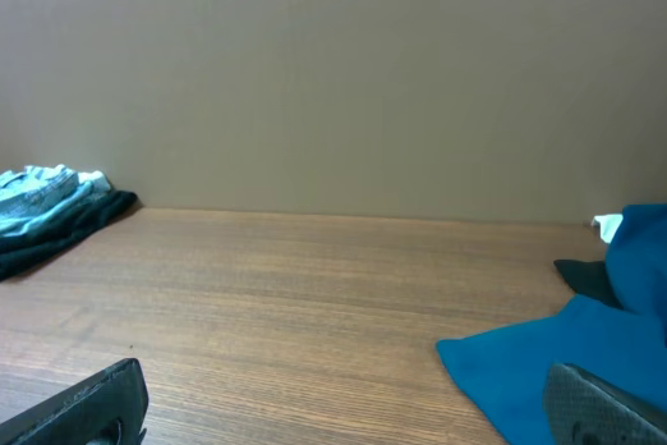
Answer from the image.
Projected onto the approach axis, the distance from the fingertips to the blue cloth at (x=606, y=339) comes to 220 mm.
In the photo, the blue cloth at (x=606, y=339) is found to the right of the gripper.
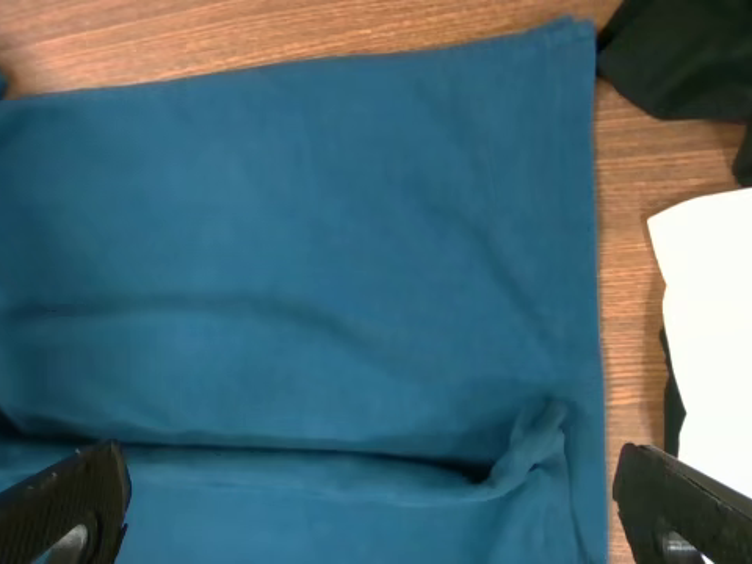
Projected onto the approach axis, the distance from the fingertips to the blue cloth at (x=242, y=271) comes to 239 mm.
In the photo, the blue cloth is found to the left of the gripper.
